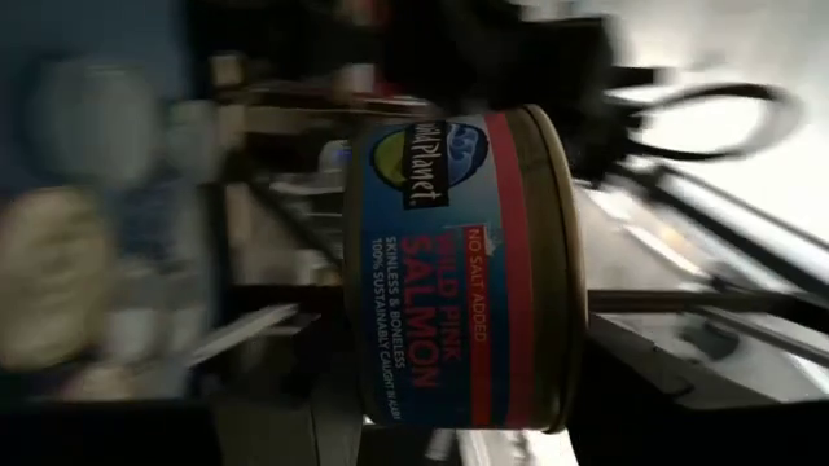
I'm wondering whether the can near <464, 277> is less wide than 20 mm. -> Nope.
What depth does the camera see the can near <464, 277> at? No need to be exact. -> About 76 mm from the camera.
